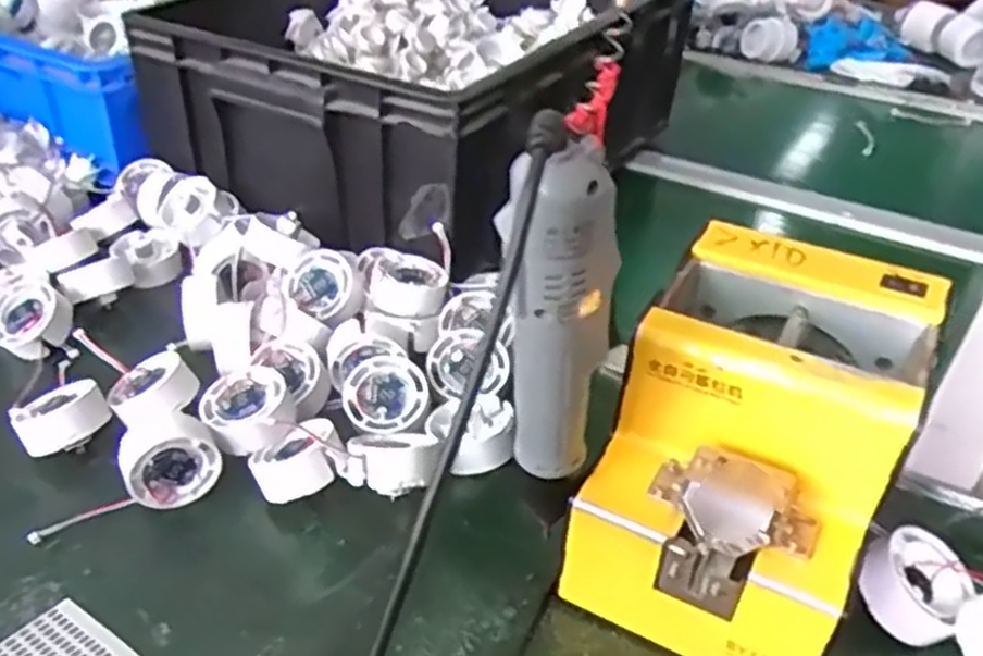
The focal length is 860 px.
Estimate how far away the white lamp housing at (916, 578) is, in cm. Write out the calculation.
Opposite edges: (869, 542), (971, 598)
Actual size ≈ 6.0 cm
Size in the image = √((971 − 869)² + (598 − 542)²) = 116 px
Depth = focal length × actual size / size in the image = 860 × 6.0 / 116 = 44.5 cm
